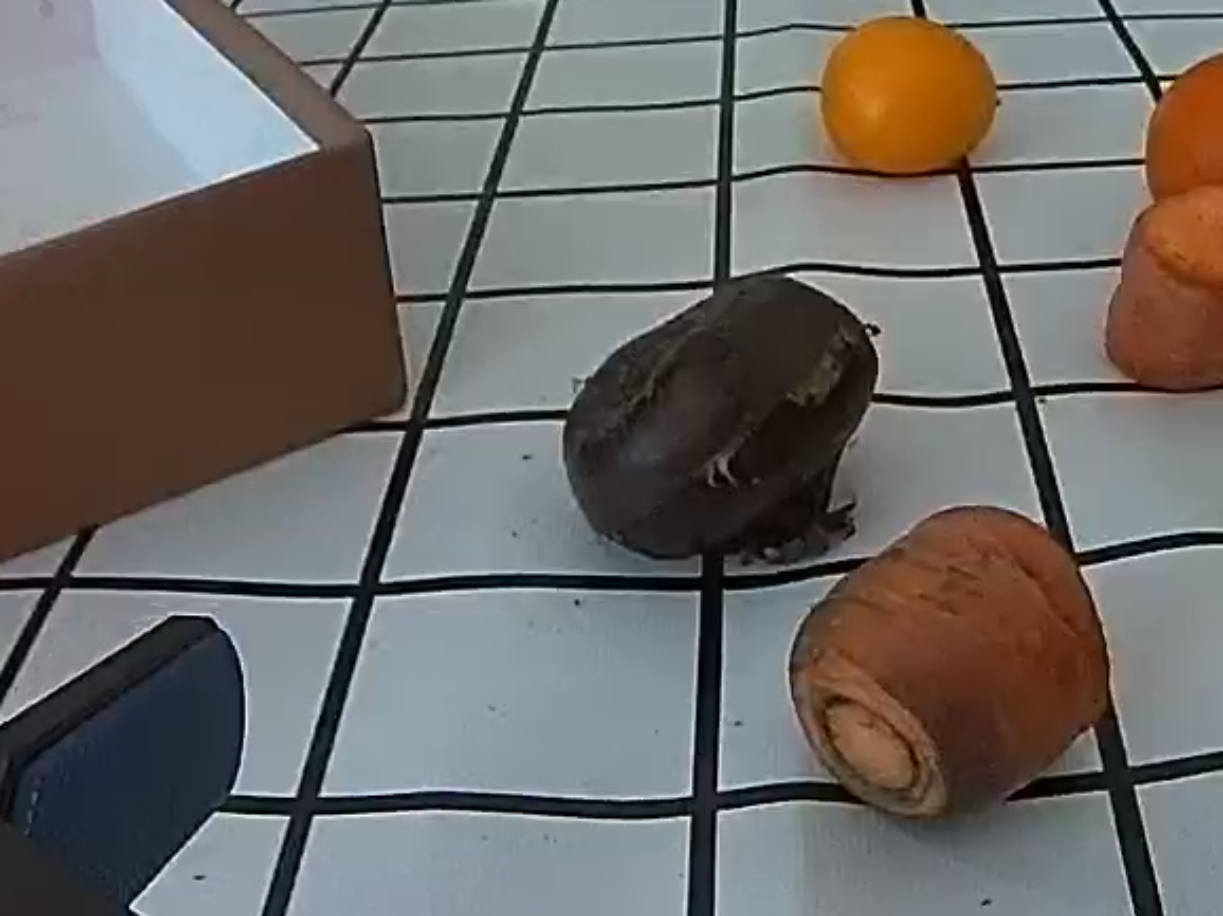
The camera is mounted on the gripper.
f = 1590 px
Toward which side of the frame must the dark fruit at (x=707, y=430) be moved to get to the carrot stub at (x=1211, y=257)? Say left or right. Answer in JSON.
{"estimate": "right"}
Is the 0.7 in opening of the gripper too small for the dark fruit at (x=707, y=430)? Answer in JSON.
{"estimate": true}
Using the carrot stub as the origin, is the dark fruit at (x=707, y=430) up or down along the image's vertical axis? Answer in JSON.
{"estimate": "down"}
